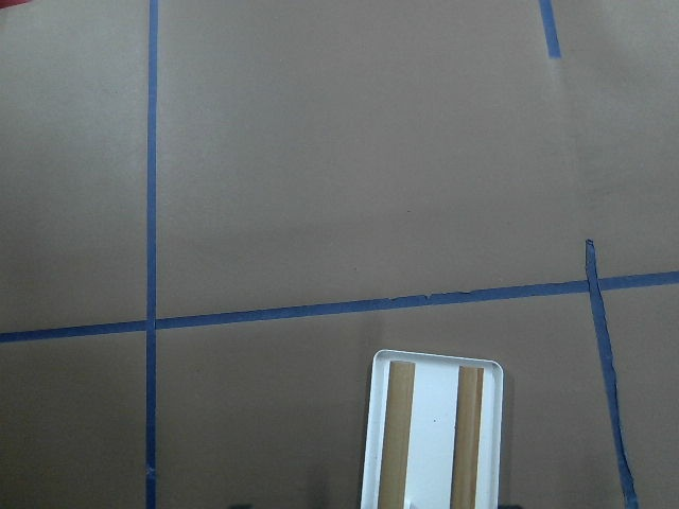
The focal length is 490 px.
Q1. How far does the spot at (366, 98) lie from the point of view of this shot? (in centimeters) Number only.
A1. 47.4

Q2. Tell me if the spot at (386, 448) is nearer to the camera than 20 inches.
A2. yep

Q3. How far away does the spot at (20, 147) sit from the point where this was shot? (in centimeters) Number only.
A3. 55.4

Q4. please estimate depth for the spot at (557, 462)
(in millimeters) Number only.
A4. 383

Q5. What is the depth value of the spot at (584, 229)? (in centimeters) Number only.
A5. 41.0

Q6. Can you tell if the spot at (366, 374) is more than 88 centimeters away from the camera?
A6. nope

